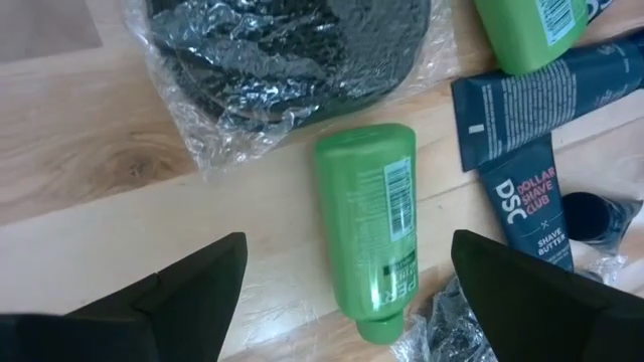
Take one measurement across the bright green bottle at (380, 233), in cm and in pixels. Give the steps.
Physical size: about 3.6 cm
Edges: (326, 234), (416, 233)
Apparent size = sqrt((416 - 326)^2 + (234 - 233)^2) = 90 px
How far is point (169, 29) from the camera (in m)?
0.092
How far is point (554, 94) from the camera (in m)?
0.146
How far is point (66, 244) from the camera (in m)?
0.108
